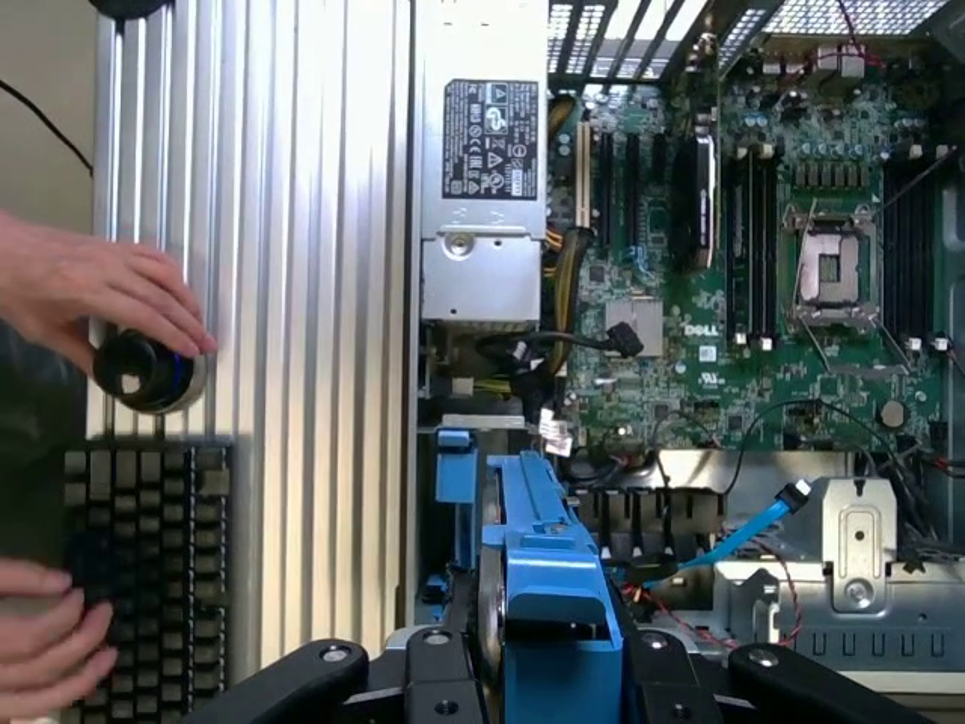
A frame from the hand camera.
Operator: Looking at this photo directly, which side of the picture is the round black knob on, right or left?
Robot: Left
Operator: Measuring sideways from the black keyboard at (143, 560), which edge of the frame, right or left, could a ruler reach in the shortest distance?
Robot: Left
